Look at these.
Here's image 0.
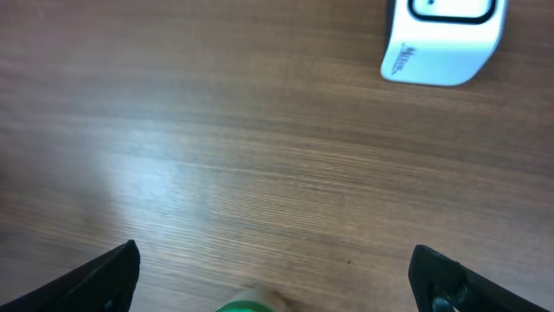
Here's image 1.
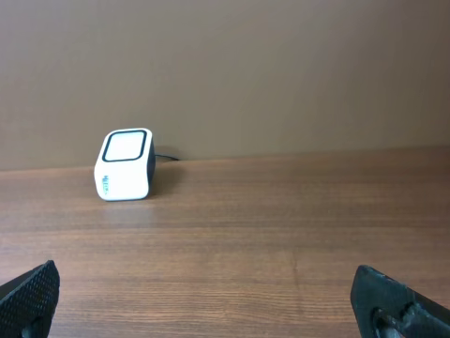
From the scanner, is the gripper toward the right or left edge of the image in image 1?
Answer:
right
